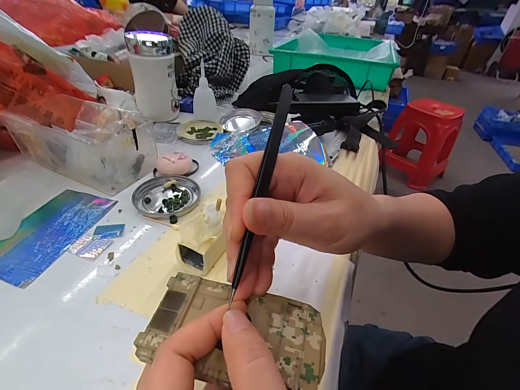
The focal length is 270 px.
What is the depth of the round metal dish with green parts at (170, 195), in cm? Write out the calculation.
Edges: (131, 197), (200, 197)
Real size across the line of sight ~ 8.6 cm
Size in pixels = 200 - 131 = 69 px
Distance from the camera = focal length * real size / size in pixels = 270 * 8.6 / 69 = 33.7 cm
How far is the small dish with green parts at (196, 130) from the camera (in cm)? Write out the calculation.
Edges: (177, 128), (222, 131)
Real size across the line of sight ~ 8.3 cm
Size in pixels = sqrt((222 - 177)**2 + (131 - 128)**2) = 45 px
Distance from the camera = focal length * real size / size in pixels = 270 * 8.3 / 45 = 49.8 cm
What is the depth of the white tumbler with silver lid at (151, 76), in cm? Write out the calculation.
Edges: (147, 30), (156, 122)
Real size across the line of sight ~ 16.9 cm
Size in pixels = sqrt((156 - 147)**2 + (122 - 30)**2) = 92 px
Distance from the camera = focal length * real size / size in pixels = 270 * 16.9 / 92 = 49.6 cm
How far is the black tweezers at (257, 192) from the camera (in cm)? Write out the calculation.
Edges: (289, 86), (229, 304)
Real size across the line of sight ~ 13.4 cm
Size in pixels = sqrt((289 - 229)**2 + (304 - 86)**2) = 226 px
Distance from the camera = focal length * real size / size in pixels = 270 * 13.4 / 226 = 16.0 cm
